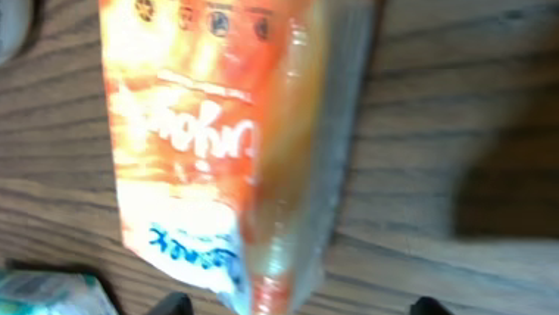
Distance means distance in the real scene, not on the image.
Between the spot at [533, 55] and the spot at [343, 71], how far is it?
The straight-line distance between the spot at [343, 71] and the spot at [533, 55] is 3.4 cm.
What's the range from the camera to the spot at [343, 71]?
The spot at [343, 71] appears at a camera distance of 9.1 cm.
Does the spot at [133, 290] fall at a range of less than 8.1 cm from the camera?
No
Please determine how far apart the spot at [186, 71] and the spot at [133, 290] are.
Going straight from the spot at [186, 71] to the spot at [133, 290] covers 12.0 cm.
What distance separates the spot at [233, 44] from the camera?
From where the picture was taken, the spot at [233, 44] is about 8.3 cm away.
